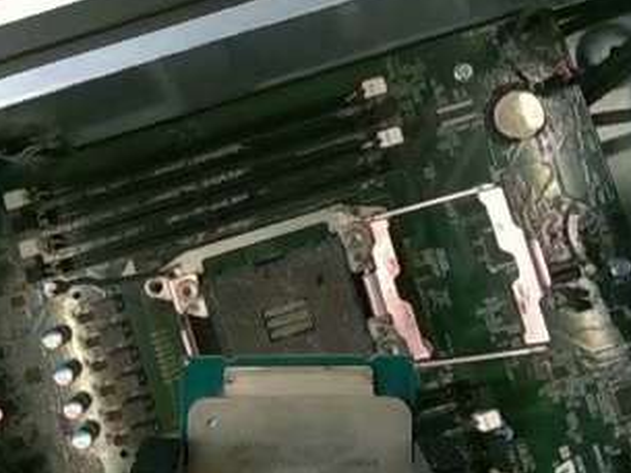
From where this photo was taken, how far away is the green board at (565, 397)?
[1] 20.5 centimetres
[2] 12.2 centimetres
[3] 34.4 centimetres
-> 3
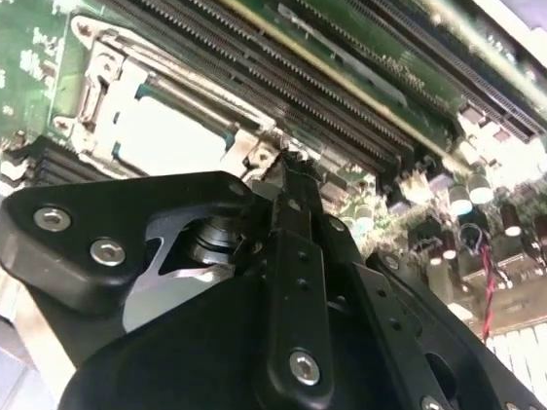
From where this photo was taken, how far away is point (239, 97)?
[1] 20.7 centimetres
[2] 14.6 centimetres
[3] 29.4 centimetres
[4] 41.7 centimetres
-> 2
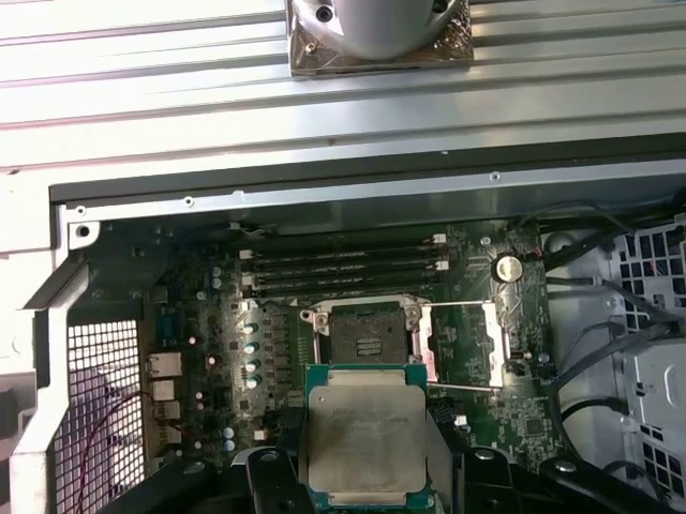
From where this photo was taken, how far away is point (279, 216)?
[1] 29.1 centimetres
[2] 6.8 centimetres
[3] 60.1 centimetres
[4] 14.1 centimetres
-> 1
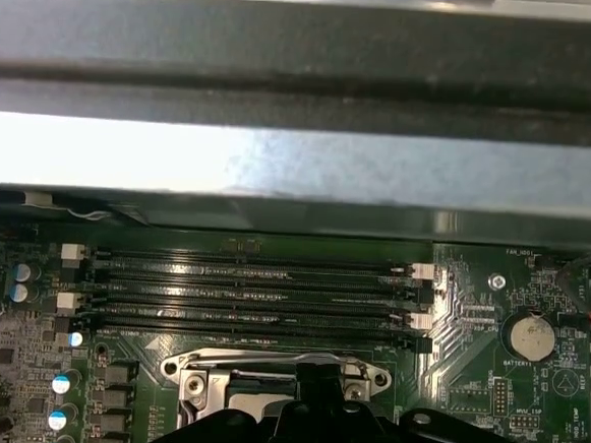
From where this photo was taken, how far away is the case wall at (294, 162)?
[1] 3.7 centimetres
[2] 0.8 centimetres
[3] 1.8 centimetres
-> 1
